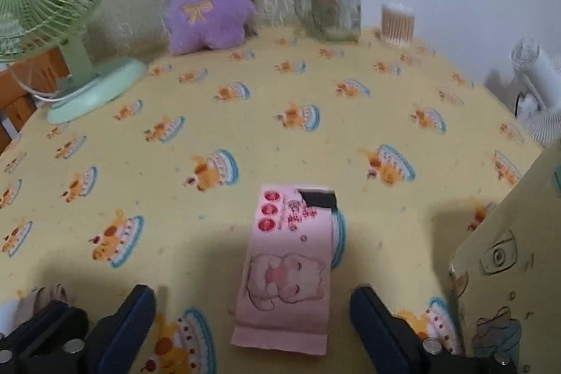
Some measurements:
Answer farther or closer: relative to the camera, which way must the purple plush move to reach the pink tissue pack? closer
Given a 20 millimeters finger opening, is the pink tissue pack narrow enough? Write 1 for yes and 0 for no. 0
Up or down in the image: which way must the pink tissue pack move to reach the purple plush? up
